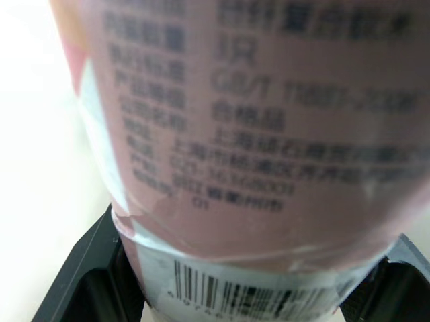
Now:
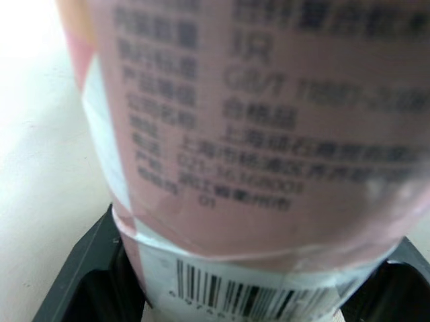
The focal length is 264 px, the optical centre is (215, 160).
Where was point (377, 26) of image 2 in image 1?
on the gripper
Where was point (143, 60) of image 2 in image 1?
moved
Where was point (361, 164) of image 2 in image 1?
moved
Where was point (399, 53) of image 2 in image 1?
moved
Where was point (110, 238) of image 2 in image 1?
on the gripper
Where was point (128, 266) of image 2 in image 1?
on the gripper
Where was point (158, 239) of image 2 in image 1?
moved
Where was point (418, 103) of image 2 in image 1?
moved
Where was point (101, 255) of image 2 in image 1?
on the gripper
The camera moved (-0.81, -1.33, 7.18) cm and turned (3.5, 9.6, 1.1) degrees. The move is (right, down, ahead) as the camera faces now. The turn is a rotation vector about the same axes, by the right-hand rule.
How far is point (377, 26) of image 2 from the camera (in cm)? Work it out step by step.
Match in image 1: it moves with the camera, so can't triangulate
Depth by eye ≈ 3.4 cm
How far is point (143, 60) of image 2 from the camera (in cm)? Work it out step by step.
Match in image 1: it moved, so can't triangulate
Depth by eye ≈ 4.1 cm
